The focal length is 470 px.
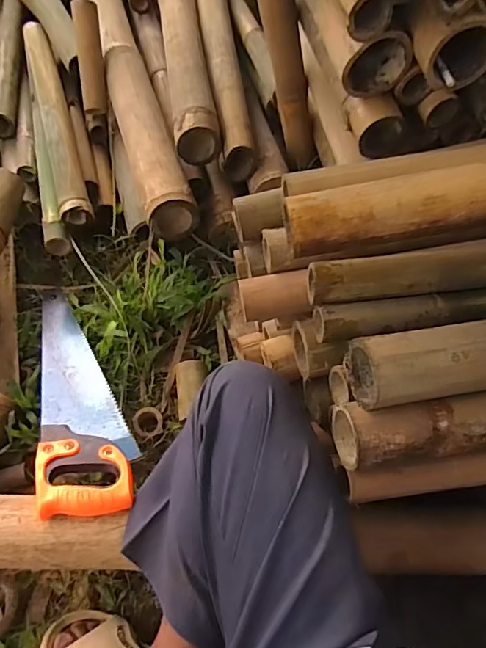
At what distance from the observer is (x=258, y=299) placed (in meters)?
0.543

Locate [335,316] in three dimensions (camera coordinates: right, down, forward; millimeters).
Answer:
(97, -6, 498)

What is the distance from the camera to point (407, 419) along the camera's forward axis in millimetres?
456

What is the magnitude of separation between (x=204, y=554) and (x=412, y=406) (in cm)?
26.4

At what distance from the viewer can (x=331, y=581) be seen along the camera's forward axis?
0.427 metres

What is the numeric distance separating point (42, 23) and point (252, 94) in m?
0.490

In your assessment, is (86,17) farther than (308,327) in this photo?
Yes

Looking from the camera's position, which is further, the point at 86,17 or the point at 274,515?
the point at 86,17

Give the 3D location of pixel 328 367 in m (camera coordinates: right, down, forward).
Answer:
(0.098, 0.051, 0.541)

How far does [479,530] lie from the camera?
60.8cm

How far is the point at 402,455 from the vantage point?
46.2 cm

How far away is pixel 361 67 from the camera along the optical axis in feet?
2.018

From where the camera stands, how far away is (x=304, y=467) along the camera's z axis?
1.546 feet

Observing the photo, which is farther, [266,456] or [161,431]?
[161,431]

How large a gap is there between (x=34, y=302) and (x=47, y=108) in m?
0.384

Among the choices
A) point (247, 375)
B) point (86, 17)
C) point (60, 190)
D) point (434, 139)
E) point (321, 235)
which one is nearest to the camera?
point (321, 235)

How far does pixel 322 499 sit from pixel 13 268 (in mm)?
751

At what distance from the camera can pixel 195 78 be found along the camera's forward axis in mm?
909

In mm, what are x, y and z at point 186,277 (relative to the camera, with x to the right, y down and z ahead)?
(-103, -80, 874)

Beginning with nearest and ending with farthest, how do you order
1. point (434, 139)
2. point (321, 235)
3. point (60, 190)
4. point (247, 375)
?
point (321, 235) → point (247, 375) → point (434, 139) → point (60, 190)

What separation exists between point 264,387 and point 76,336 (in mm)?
445

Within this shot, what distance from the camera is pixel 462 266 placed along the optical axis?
0.506 m

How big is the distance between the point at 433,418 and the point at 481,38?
1.354 feet
